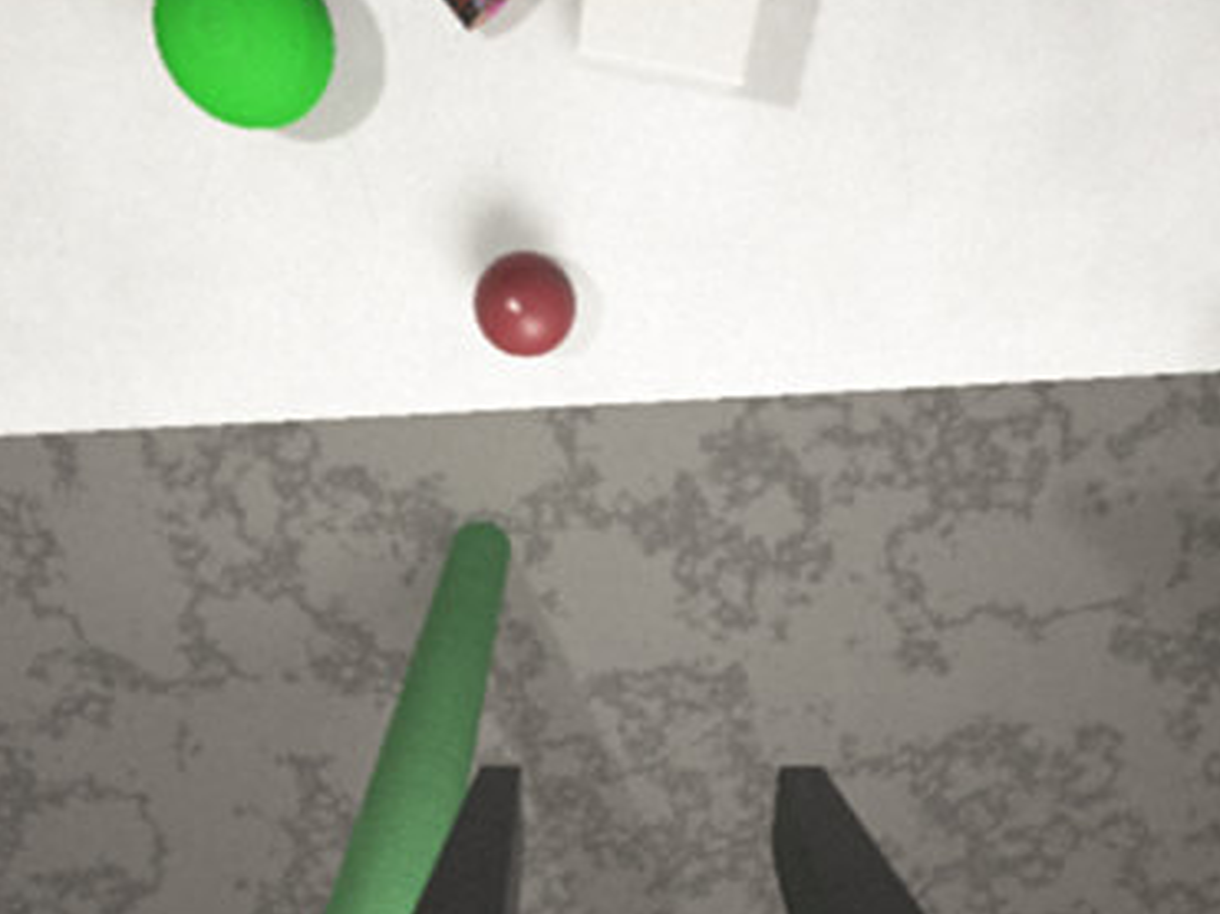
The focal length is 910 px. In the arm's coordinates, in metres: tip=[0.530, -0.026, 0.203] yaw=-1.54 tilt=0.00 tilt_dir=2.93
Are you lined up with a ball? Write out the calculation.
Ball: pixel (525, 305)
Spot straight below the gripper: (608, 384)
Offset right in the picture ≈ -0.031 m
Offset up in the picture ≈ 0.037 m
Picture right, in the arm's axes = (cos(yaw), sin(yaw)) = (cos(-1.54), sin(-1.54)) = (0.031, -1.000)
Picture up, in the arm's axes = (-sin(yaw), cos(yaw)) = (1.000, 0.031)
Move = offset right × picture right + offset up × picture up = -0.031 × (0.031, -1.000) + 0.037 × (1.000, 0.031) = (0.036, 0.032) m
Target = tip + move = (0.530, -0.026) + (0.036, 0.032) = (0.566, 0.006) m
Length of the move = √(0.036² + 0.032²) = 0.048 m
Lined up (within 0.02 m)? 0.048 ≥ 0.02, so no
